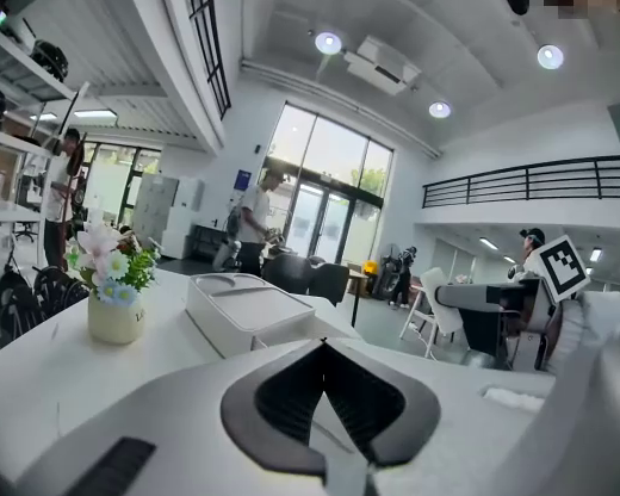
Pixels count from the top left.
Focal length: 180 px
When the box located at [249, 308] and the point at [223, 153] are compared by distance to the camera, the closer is the box located at [249, 308].
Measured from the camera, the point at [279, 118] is 3.98m away.
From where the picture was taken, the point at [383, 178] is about 4.85m away.
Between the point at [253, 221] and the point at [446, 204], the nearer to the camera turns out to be the point at [253, 221].
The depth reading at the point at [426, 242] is 5.08m.
